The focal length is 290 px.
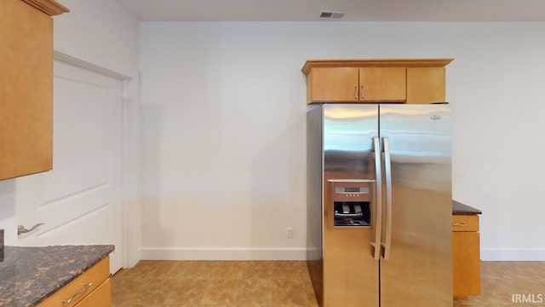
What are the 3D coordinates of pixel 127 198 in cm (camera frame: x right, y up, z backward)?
(-156, -48, -313)

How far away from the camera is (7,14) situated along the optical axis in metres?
1.26

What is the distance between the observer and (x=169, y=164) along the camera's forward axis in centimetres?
334

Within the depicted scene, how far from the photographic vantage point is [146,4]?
2846mm

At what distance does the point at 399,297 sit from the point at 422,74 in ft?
6.49

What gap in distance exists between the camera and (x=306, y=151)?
333 cm

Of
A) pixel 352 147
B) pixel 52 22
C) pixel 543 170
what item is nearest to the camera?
pixel 52 22

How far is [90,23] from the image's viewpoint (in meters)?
2.41

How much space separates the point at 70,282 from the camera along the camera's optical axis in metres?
1.30

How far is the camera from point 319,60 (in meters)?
2.71

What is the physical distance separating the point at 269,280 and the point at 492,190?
107 inches

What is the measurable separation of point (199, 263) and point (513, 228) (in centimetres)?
358

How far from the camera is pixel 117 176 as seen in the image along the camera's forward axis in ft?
9.87

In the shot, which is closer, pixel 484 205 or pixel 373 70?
pixel 373 70

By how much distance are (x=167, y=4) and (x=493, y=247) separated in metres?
4.39

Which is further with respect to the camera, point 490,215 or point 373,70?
point 490,215

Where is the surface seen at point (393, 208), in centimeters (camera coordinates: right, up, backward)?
(96, -44, -232)

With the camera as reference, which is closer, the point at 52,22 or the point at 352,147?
the point at 52,22

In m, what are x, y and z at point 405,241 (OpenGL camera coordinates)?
(1.07, -0.70, -2.33)

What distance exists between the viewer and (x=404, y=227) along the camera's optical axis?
2.33 m

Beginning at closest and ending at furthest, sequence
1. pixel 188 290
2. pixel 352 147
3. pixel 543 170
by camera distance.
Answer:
pixel 352 147, pixel 188 290, pixel 543 170

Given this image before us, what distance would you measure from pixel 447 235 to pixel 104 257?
7.93ft

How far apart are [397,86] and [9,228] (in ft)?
10.1
